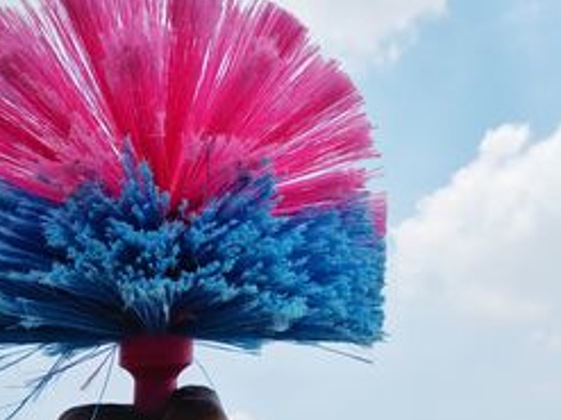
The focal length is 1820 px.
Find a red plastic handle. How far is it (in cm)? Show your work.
Position in the image: (155, 366)
Endpoints: (139, 409), (169, 334)
Size in pixels = sqrt((169 - 139)**2 + (409 - 334)**2) = 81 px
True size ~ 3.5 cm
Depth = focal length * true size / size in pixels = 1820 * 3.5 / 81 = 78.6 cm
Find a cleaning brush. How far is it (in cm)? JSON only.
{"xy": [141, 185], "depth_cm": 74.7}
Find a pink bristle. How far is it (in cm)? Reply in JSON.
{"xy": [146, 98], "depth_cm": 77.8}
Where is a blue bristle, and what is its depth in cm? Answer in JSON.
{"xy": [135, 269], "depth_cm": 73.8}
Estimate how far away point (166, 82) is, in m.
0.787
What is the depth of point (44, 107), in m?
0.795
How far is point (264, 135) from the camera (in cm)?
80.3
